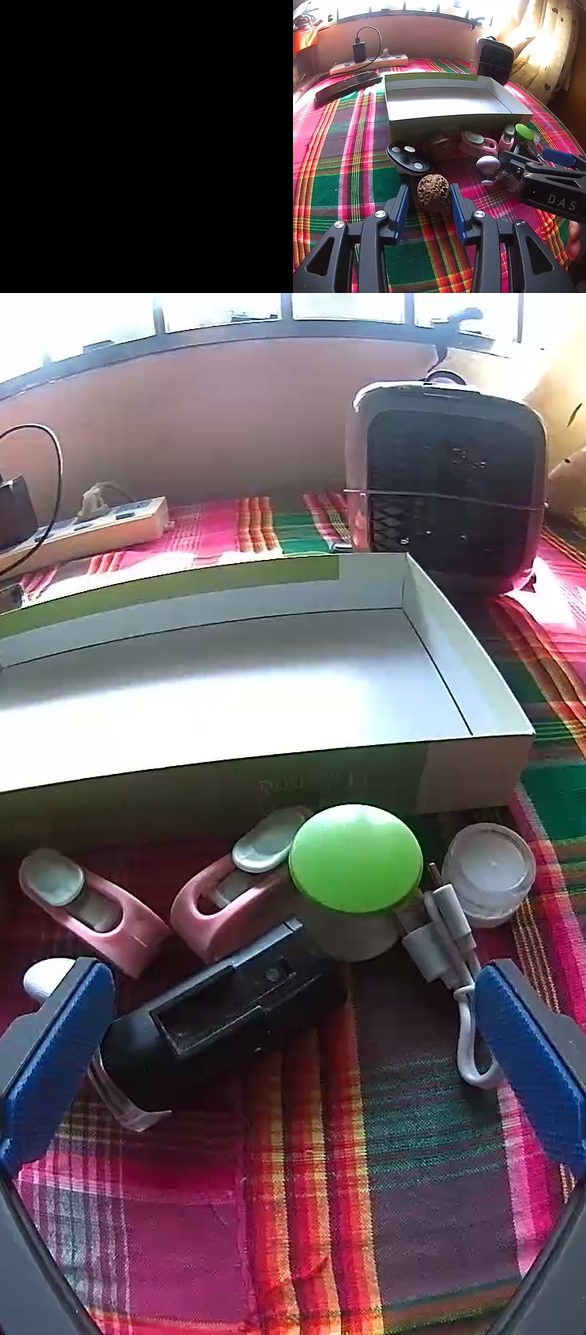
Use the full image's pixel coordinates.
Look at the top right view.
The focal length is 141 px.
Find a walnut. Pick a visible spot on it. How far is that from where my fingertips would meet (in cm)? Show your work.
Where the fingertips would meet: at (428, 188), depth ≈ 13.1 cm
Walnut: at (433, 193), depth ≈ 9.9 cm
Forward = object depth − fingertip depth = 9.9 − 13.1 = -3.2 cm
Right of the fingertips ≈ 0.3 cm
Down from the fingertips ≈ -0.5 cm
Distance = √(forward² + right² + down²) = √((-3.2)² + 0.3² + (-0.5)²) = 3.3 cm
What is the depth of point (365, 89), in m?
0.249
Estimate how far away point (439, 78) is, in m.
0.249
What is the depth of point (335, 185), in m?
0.118
